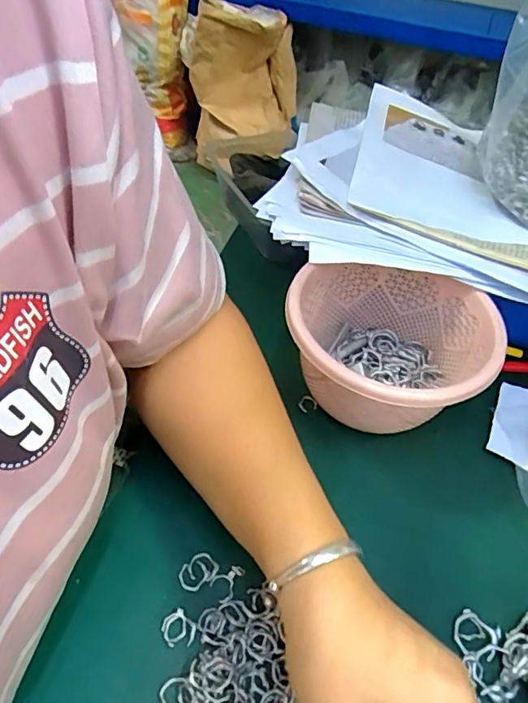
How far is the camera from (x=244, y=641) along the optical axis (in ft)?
0.94

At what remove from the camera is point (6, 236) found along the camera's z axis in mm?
166

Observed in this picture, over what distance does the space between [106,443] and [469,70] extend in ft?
7.41

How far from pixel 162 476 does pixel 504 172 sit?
0.36 metres

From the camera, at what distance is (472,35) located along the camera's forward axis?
5.879ft

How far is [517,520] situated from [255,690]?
0.21 meters

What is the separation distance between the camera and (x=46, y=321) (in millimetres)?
194

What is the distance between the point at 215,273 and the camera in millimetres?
296

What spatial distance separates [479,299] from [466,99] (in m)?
2.11

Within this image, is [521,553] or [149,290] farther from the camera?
[521,553]

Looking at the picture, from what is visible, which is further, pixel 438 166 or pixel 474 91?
pixel 474 91

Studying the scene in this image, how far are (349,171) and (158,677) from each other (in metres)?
0.41

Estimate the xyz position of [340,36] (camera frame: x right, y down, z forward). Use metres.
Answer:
(0.323, -1.325, 2.128)

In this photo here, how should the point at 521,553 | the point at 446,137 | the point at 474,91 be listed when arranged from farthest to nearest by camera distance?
1. the point at 474,91
2. the point at 446,137
3. the point at 521,553

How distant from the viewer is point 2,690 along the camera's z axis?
0.22 m

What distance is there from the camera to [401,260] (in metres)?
0.38

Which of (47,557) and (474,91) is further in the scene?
(474,91)

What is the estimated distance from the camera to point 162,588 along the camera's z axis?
30.6cm

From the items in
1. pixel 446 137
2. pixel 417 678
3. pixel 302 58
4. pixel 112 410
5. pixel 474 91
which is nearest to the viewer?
pixel 417 678

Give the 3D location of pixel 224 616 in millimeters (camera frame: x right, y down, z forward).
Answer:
(-23, 154, 294)

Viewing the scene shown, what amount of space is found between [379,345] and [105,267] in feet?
0.91

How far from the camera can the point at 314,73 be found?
2.29 metres

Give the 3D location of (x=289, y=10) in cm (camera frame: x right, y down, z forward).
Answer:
(10.5, -139.8, 207.0)
